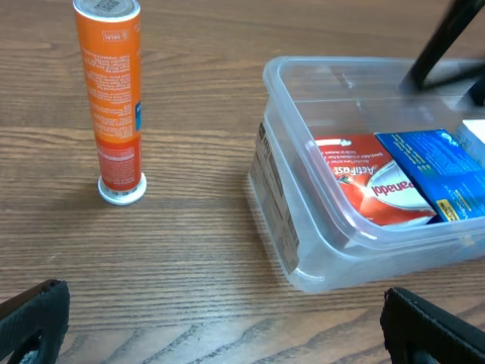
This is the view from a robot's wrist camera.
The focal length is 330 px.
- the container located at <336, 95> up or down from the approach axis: Up.
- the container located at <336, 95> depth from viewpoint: 25.2 centimeters.
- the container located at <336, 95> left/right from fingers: 8.7 centimeters to the right.
